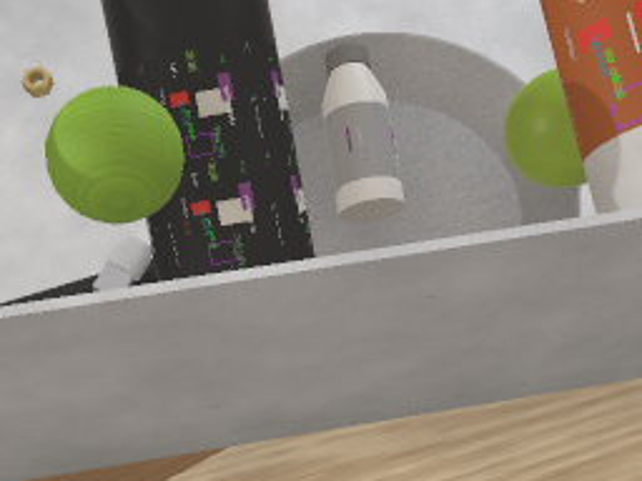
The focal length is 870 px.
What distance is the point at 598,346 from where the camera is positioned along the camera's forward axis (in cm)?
49.4

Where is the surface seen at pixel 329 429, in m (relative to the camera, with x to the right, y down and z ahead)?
(0.005, 0.118, 0.536)

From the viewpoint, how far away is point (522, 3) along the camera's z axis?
28.17 inches

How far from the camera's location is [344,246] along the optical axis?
0.595m

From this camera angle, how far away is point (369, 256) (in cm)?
34.7

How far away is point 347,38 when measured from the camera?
2.070ft

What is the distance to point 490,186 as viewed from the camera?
62.4 cm

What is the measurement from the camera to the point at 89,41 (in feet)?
2.227

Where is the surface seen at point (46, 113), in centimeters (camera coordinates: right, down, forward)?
(-20.3, -9.3, 64.3)

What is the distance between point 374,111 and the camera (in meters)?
0.585

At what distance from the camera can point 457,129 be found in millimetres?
648
